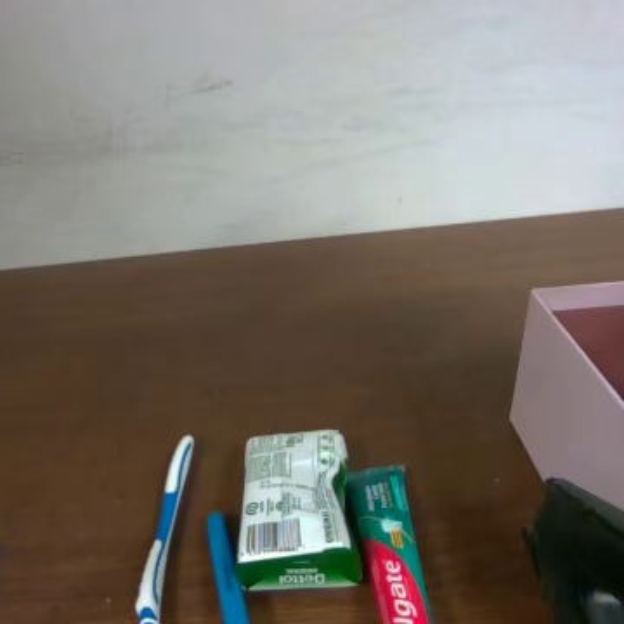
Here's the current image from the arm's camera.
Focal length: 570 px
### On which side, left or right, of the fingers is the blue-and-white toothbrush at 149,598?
Left, as far as I can tell.

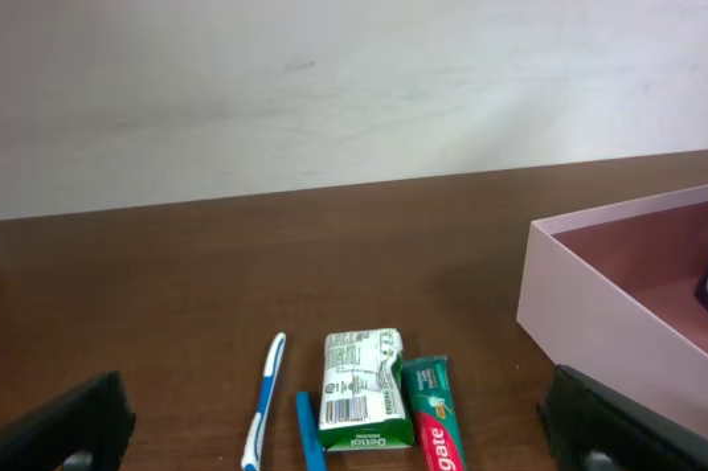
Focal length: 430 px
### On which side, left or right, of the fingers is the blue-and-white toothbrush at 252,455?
Left, as far as I can tell.

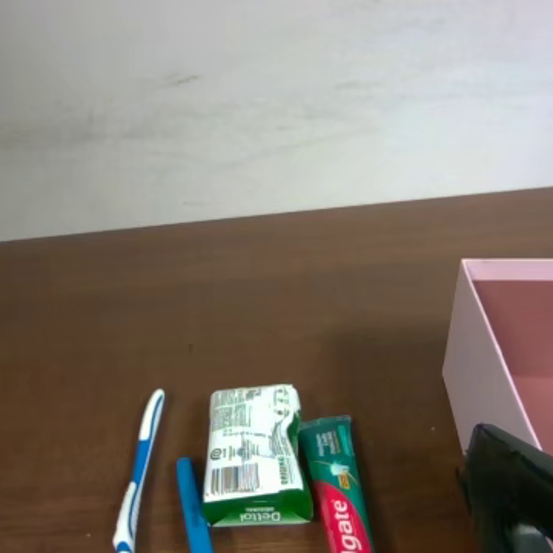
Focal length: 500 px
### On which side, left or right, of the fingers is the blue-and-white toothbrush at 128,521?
Left, as far as I can tell.

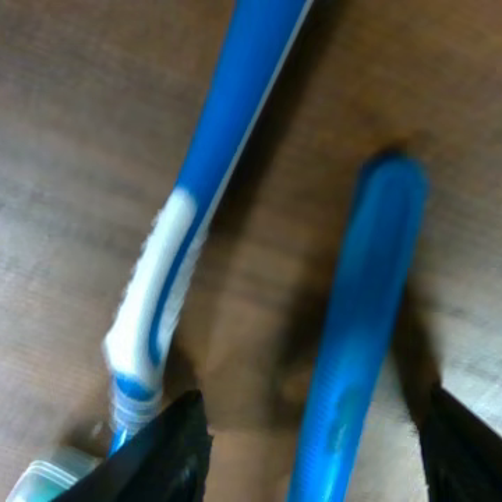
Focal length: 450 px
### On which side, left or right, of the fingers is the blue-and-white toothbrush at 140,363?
Left, as far as I can tell.

